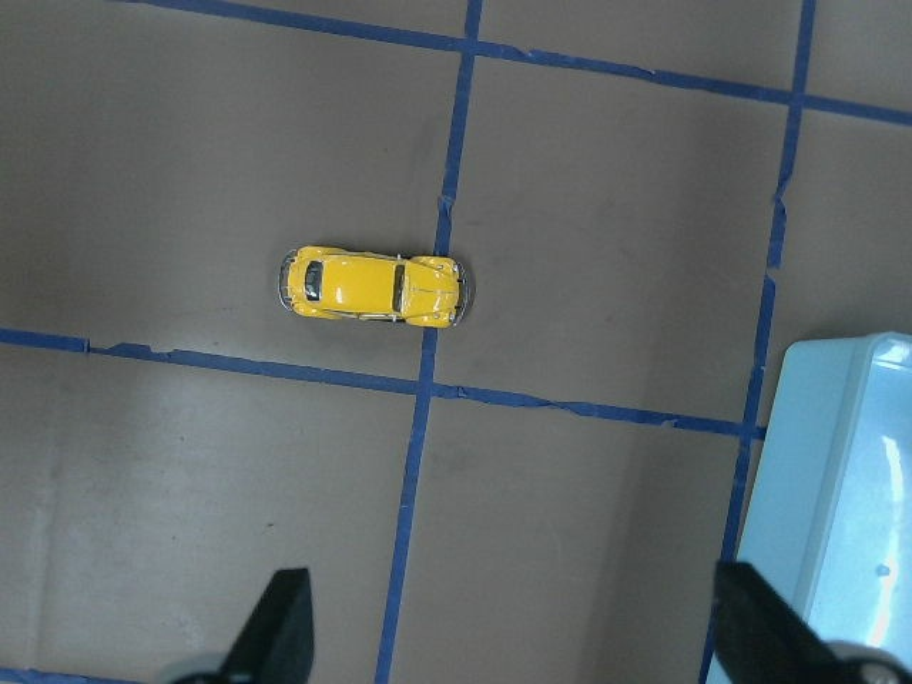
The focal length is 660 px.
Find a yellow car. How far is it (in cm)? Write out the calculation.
Pixel: (324, 281)
Edges: (371, 319), (377, 254)
Size in the image = sqrt((377 - 371)**2 + (319 - 254)**2) = 65 px
Physical size ~ 4.3 cm
Depth = focal length * physical size / size in the image = 660 * 4.3 / 65 = 43.7 cm
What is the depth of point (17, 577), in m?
0.458
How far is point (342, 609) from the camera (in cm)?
47.2
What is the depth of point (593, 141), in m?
0.464
